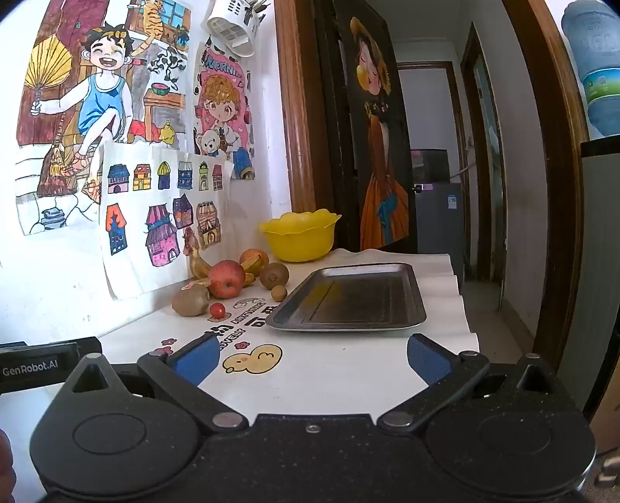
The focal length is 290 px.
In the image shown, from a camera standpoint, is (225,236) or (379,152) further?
(379,152)

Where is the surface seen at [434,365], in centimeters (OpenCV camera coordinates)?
(4.5, 3.7, 9.7)

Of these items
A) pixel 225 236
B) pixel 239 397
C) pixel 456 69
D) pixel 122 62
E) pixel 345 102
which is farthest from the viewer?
pixel 456 69

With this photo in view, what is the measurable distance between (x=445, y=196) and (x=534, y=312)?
3.655ft

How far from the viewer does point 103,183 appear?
0.349m

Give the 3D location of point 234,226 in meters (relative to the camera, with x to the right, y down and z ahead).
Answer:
(-0.197, -0.103, 0.700)

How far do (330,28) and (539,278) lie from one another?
4.695 feet

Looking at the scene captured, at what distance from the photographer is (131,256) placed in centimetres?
41.4

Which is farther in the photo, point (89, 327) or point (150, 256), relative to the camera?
point (150, 256)

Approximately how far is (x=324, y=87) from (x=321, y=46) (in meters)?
0.203

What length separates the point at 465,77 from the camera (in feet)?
6.271

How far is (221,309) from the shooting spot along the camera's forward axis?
424 mm

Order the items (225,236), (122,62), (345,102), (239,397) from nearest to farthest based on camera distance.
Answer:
(239,397)
(122,62)
(225,236)
(345,102)

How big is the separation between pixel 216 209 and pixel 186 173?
0.124 metres

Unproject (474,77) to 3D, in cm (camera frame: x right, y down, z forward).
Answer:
(142.2, -168.6, 185.9)

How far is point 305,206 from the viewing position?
2.811 feet

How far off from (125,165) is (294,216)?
1.745ft

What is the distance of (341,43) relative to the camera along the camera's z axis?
1006 mm

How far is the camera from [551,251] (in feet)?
2.582

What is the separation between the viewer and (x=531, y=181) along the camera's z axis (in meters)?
1.043

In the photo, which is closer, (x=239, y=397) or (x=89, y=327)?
(x=239, y=397)

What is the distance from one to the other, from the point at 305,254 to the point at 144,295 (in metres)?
0.400

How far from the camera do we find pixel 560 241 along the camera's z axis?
2.349 feet
